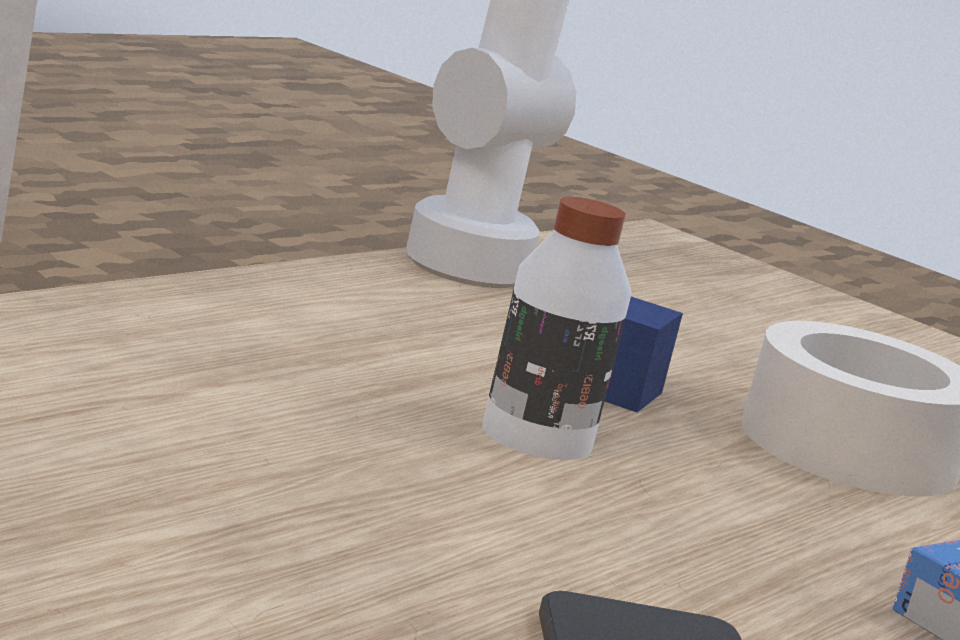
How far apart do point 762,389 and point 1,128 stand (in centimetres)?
310.7

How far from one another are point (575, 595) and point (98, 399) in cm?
23.2

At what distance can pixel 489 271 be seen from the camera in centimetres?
108.4

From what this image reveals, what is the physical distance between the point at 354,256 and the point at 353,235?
3504 millimetres

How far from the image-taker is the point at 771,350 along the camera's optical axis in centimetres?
92.6

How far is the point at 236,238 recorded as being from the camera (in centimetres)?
433.8

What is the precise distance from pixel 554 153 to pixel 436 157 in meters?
0.58

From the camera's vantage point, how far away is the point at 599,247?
0.83m

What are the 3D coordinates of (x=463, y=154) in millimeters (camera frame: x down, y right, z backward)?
(-95, -9, -1086)

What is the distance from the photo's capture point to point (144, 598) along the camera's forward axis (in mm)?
637

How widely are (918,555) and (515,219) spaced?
418 millimetres

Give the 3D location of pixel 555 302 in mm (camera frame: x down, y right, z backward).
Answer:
(-8, 33, -827)

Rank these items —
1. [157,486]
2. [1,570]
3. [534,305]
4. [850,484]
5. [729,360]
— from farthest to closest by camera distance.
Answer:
[729,360] > [850,484] > [534,305] > [157,486] > [1,570]

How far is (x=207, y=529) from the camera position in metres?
0.70

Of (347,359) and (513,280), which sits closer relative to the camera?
(347,359)

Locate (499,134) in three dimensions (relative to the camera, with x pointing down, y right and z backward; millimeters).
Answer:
(-104, 11, -1058)

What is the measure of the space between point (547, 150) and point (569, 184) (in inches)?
17.38

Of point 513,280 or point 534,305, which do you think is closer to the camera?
point 534,305

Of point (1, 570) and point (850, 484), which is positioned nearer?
point (1, 570)

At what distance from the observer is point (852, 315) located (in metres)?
1.22

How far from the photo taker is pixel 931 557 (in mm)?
752

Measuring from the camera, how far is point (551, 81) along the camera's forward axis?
108.0cm

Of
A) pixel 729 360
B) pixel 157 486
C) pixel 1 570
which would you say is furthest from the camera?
pixel 729 360
